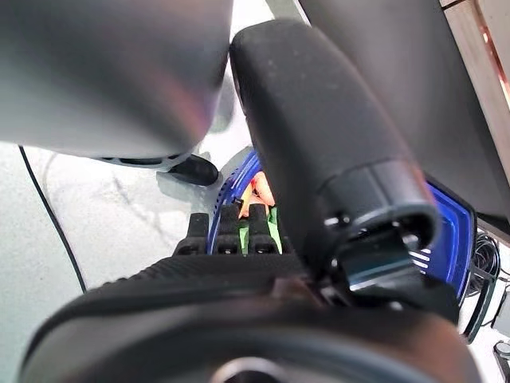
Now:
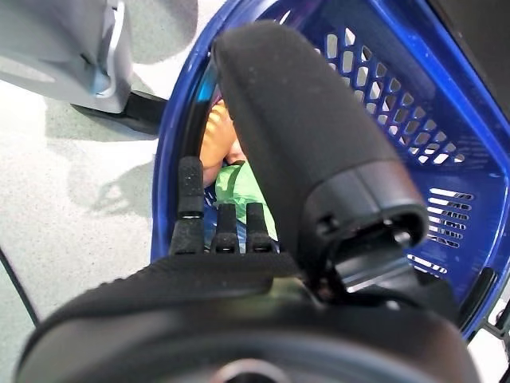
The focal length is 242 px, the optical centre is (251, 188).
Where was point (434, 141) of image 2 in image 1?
hidden
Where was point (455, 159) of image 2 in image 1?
hidden
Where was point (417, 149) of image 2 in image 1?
hidden
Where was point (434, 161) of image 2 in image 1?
hidden
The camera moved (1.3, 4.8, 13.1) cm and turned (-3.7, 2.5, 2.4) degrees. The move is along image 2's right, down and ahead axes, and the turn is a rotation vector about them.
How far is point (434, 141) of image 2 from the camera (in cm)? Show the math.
Same point in image 1: hidden, so can't triangulate
Estimated depth ≈ 29.6 cm
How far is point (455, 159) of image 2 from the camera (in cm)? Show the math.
Same point in image 1: hidden, so can't triangulate
Estimated depth ≈ 30.9 cm
